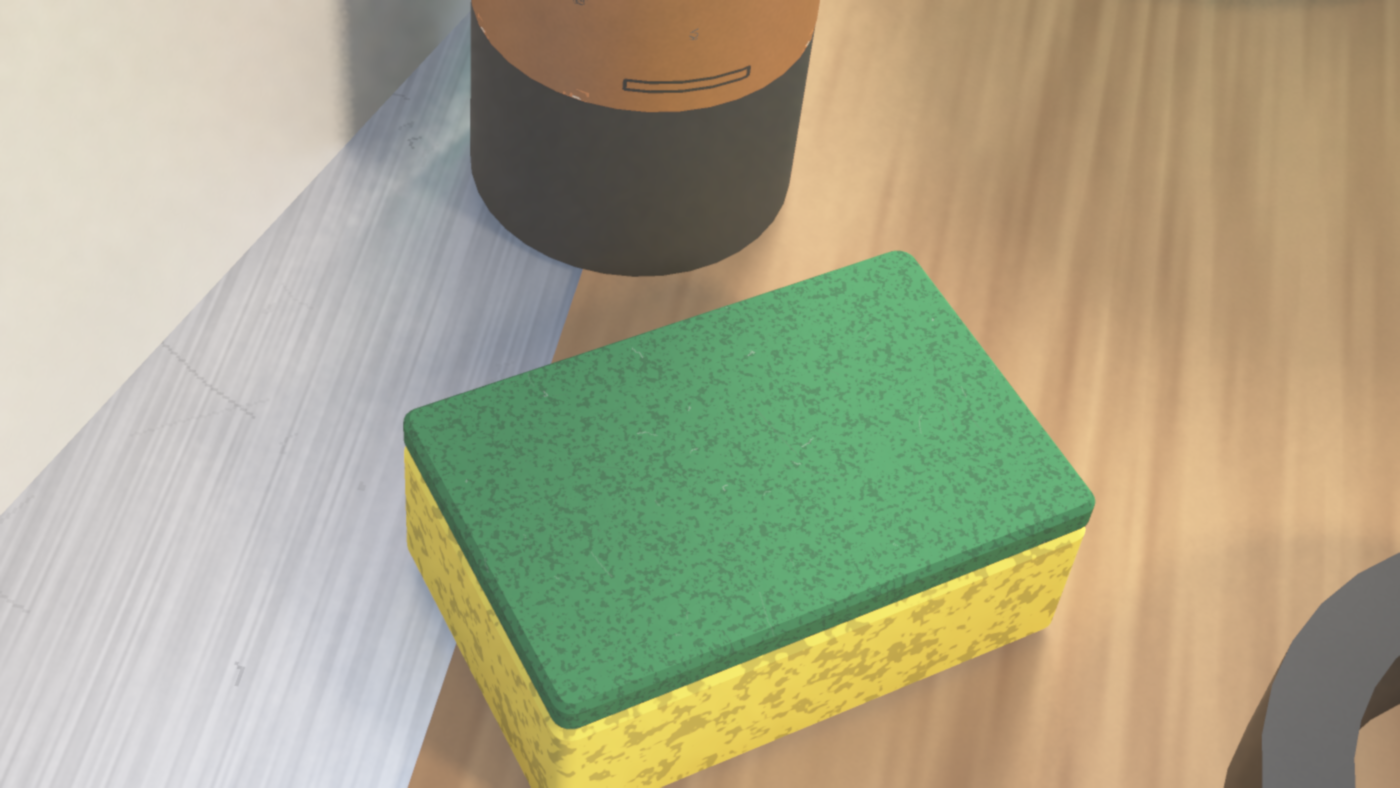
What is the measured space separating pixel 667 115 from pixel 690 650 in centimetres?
10.1

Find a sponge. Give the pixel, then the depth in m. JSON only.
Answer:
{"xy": [737, 525], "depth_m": 0.313}

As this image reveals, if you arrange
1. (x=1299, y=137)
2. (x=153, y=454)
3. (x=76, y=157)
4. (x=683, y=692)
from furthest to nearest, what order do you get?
(x=1299, y=137)
(x=153, y=454)
(x=76, y=157)
(x=683, y=692)

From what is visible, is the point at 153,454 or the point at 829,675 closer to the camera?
the point at 829,675

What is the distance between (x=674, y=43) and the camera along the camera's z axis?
34.7 cm

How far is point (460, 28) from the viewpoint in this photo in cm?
42.9

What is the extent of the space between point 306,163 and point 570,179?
5.4cm

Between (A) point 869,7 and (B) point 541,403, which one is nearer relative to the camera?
(B) point 541,403

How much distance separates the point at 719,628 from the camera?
11.86 inches

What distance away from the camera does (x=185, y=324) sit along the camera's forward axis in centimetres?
37.5

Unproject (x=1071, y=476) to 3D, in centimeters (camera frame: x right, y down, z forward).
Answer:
(5.5, 1.2, 32.4)

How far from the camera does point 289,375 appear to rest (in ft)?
1.21

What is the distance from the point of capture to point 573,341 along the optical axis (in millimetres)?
377

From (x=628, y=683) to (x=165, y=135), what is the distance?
121mm

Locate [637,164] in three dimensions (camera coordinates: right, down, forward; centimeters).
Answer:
(-1.1, -3.9, 36.7)

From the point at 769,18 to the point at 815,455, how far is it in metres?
0.08

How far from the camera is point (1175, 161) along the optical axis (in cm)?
42.0

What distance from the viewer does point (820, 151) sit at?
16.26 inches
